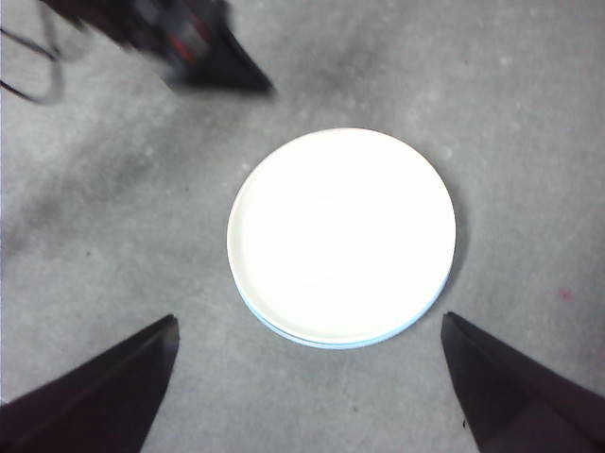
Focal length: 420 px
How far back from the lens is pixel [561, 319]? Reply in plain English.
34.1 centimeters or so.
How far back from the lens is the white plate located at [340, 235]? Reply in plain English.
40.8 centimeters, roughly.
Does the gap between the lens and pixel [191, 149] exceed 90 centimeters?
No
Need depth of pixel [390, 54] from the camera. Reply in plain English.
Maybe 50.7 centimeters.
